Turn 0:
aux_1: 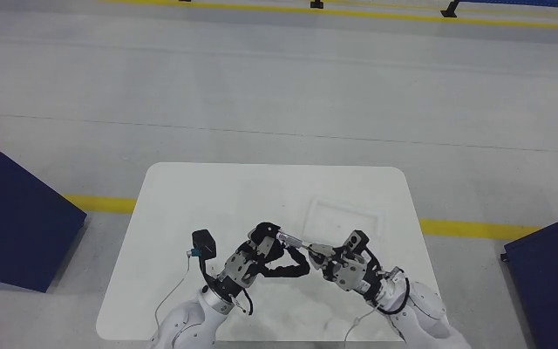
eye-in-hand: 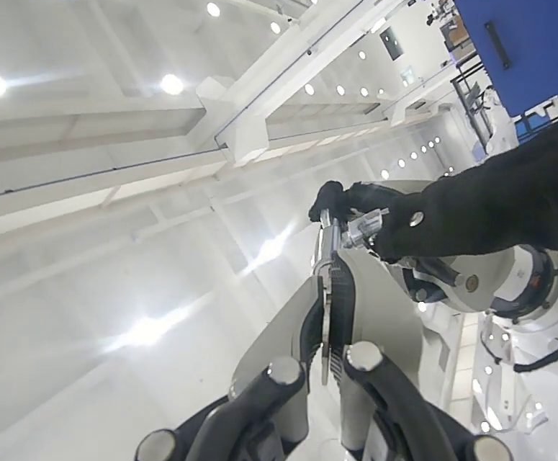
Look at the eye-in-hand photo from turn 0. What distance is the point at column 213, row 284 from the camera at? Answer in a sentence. From the lens, the point at column 213, row 284 is about 3.23 m away.
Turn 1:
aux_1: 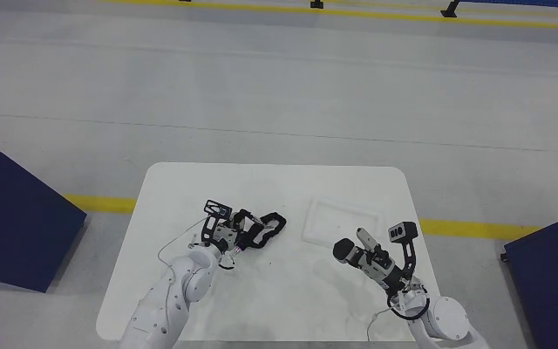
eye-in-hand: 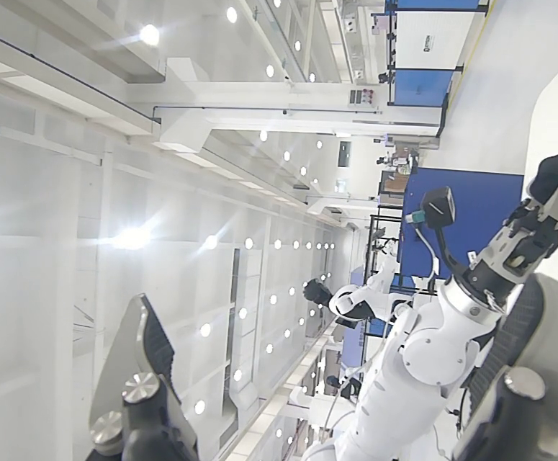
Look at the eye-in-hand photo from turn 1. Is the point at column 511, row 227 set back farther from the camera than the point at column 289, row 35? no
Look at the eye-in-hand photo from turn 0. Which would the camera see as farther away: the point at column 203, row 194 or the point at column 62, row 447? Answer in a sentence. Out of the point at column 203, row 194 and the point at column 62, row 447, the one further from the camera is the point at column 203, row 194.
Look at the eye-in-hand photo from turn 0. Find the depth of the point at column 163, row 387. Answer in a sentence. The point at column 163, row 387 appears at a camera distance of 2.53 m.
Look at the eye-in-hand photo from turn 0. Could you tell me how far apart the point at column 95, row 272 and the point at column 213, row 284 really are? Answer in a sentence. The direct distance between the point at column 95, row 272 and the point at column 213, row 284 works out to 0.99 m.
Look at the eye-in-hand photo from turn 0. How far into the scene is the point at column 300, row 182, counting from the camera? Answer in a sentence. From where the picture was taken, the point at column 300, row 182 is about 4.57 m away.
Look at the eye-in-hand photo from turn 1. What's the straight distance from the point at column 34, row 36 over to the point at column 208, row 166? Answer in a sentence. The 3D distance between the point at column 34, row 36 and the point at column 208, row 166 comes to 2.19 m.
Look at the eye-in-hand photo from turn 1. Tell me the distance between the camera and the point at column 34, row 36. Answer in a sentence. The camera sees the point at column 34, row 36 at a depth of 3.14 m.
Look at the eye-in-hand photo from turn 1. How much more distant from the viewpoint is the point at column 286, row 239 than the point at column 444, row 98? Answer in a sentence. Relative to the point at column 444, row 98, the point at column 286, row 239 is further back by 1.37 m.
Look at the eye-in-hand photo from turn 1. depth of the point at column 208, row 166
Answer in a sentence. By my estimate, the point at column 208, row 166 is 4.82 m from the camera.
